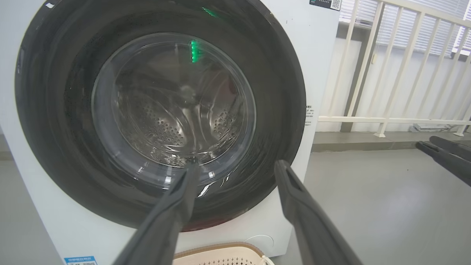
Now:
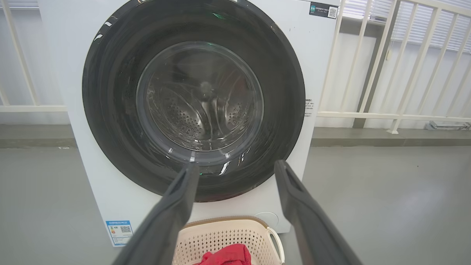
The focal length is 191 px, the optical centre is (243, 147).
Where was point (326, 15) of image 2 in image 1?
[329, 6]
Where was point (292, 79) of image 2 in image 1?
[290, 81]
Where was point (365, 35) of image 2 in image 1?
[352, 38]
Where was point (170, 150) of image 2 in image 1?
[140, 169]
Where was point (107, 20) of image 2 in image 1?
[48, 1]
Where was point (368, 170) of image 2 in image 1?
[360, 176]
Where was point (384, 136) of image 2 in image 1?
[372, 140]
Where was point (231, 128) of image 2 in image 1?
[217, 137]
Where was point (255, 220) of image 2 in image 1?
[248, 247]
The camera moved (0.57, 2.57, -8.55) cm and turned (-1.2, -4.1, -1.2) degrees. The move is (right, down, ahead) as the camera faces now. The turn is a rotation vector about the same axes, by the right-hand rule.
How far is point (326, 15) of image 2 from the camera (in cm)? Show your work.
Same point in image 1: (329, 6)
Lens distortion: too large to triangulate
Depth by eye ~ 41.9 cm
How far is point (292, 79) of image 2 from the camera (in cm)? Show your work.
Same point in image 1: (290, 81)
Lens distortion: small
Corrected for the turn = (290, 81) rotated by (1.2, 4.1, 1.2) degrees = (307, 76)
Parallax in x = 307 - 292 = 15 px
Pixels from centre = 307 - 243 = 64 px
Depth = (focal length * move right - pixels from centre * move ahead) / parallax = (191 * 0.57 - 64 * (-8.55)) / 15 = (108.87 - (-547.2)) / 15 = 656.07 / 15 = 43.7 cm
